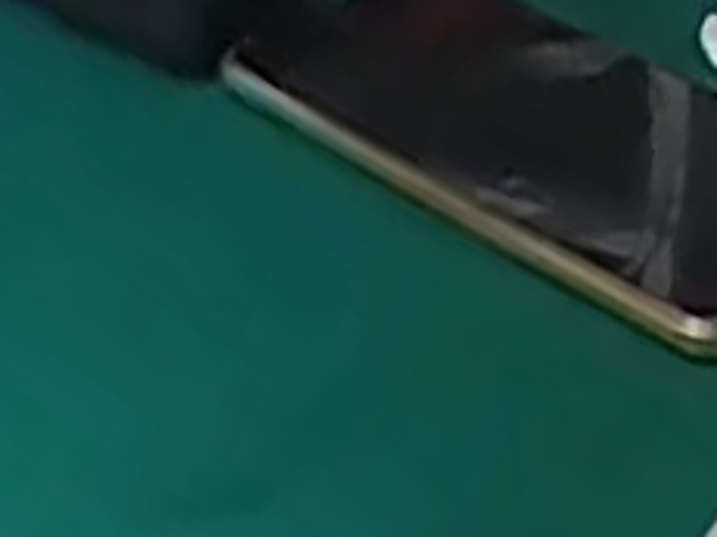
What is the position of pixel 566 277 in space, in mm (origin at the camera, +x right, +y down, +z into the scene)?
(44, 2, 393)

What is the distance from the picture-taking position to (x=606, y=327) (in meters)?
0.39

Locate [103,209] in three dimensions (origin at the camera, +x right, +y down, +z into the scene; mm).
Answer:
(-57, -13, 414)

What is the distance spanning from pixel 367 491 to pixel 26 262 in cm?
9.8

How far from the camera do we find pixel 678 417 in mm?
363

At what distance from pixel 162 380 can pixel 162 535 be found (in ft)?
0.13

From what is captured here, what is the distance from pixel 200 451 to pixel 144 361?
0.084 ft

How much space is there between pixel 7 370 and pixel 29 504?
0.125 ft

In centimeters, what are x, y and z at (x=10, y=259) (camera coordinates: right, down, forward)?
(-7.6, -0.2, 40.3)

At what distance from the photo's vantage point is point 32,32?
0.49 m

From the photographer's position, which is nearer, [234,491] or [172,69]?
[234,491]

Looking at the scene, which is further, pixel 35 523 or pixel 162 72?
pixel 162 72

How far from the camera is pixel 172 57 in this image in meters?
0.47

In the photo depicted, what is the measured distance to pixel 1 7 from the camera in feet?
1.65

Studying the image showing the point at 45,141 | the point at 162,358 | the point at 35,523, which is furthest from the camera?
the point at 45,141

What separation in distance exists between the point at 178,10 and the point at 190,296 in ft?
0.36

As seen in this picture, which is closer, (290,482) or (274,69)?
(290,482)

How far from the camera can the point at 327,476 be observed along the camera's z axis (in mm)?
356

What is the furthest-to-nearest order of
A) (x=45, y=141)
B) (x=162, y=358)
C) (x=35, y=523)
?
(x=45, y=141) > (x=162, y=358) > (x=35, y=523)

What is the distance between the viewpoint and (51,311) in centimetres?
38.9

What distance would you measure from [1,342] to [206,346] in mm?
42

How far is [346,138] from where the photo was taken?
17.27 inches

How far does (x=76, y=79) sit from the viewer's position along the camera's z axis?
0.46 m
